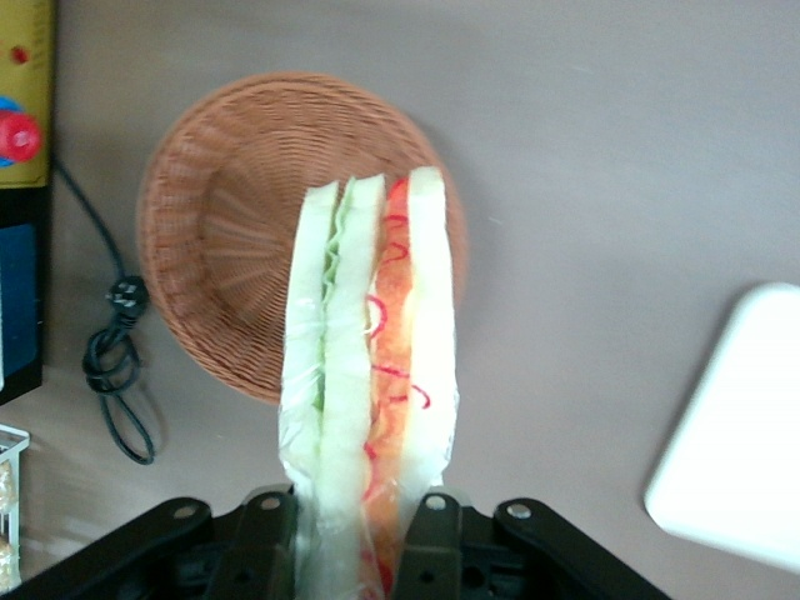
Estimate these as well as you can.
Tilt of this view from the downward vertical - 17°
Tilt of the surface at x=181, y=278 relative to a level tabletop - 55°
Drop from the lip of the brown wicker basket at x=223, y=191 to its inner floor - 48 mm
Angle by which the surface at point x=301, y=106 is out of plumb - 30°
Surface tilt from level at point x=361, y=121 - 60°
